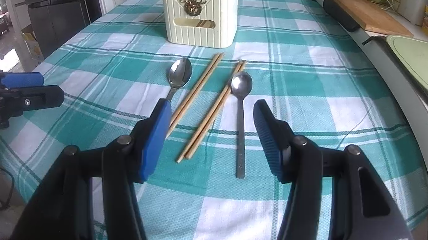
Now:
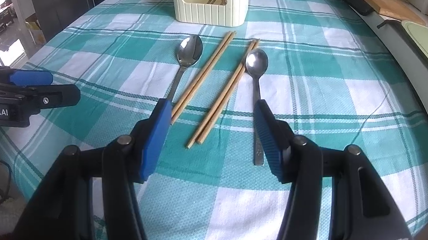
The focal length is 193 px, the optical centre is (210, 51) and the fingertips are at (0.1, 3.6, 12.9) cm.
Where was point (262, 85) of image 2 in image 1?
[246, 105]
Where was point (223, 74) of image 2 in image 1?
[210, 95]
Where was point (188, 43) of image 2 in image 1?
[178, 66]
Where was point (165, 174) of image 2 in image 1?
[158, 185]
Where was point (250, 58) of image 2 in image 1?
[235, 81]
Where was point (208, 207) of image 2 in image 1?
[195, 213]
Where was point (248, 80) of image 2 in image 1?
[233, 101]
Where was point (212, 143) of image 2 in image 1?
[199, 159]
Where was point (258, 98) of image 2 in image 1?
[241, 117]
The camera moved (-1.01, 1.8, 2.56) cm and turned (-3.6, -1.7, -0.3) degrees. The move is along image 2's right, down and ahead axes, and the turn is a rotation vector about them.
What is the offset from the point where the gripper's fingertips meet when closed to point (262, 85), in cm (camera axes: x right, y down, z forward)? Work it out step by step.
Match in image 1: (246, 105)
Lens distortion: small
Without the rotation = (246, 105) rotated by (3.6, 1.7, 0.3) degrees = (251, 93)
Parallax in x = 251 − 262 = -11 px
Pixels from centre = 251 − 210 = 41 px
Depth = (focal length × move right − pixels from centre × move ahead) / parallax = (193 × (-1.01) − 41 × 2.56) / (-11) = (-194.93 − 104.96) / (-11) = -299.89 / (-11) = 27.3 cm
Right of the camera ≈ 7.5 cm
Down from the camera ≈ 5.0 cm
From the fingertips = (right, down, depth) − fingertips = (7.5, 5.0, 27.3) − (0.1, 3.6, 12.9) = (7.4, 1.4, 14.4) cm
Is that point where the fingertips would close? no
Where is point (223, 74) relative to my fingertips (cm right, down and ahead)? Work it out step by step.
Match in image 1: (210, 95)
Lens distortion: small
Without the rotation = (210, 95) rotated by (3.6, 1.7, 0.3) degrees = (215, 82)
Parallax in x = 215 − 223 = -8 px, too small to triangulate
Depth ≈ 28.9 cm
Right of the camera = (x − centre x) × depth / focal length = (223 − 210) × 28.9 / 193 = 1.9 cm
Down from the camera = (y − centre y) × depth / focal length = (74 − 51) × 28.9 / 193 = 3.4 cm
From the fingertips = (right, down, depth) − fingertips = (1.9, 3.4, 28.9) − (0.1, 3.6, 12.9) = (1.8, -0.2, 16.0) cm
Is that point where the fingertips would close? no
